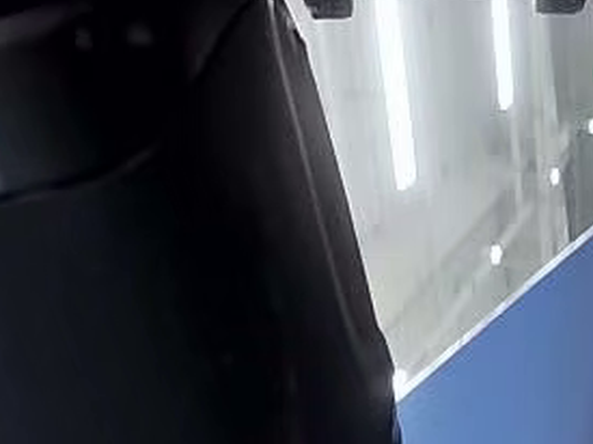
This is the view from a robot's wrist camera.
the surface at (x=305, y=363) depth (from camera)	3 in
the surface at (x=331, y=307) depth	3 in
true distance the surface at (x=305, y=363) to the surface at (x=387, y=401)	1 in
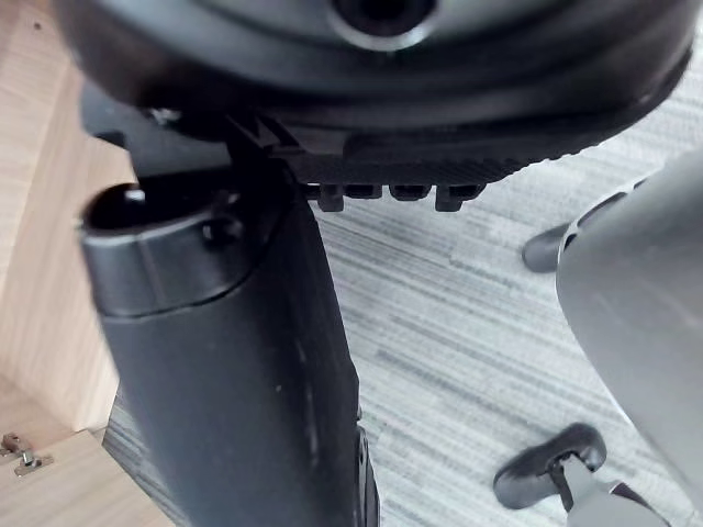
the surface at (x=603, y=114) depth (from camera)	2 in
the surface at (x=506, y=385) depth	22 in
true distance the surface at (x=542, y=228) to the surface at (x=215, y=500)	24 in
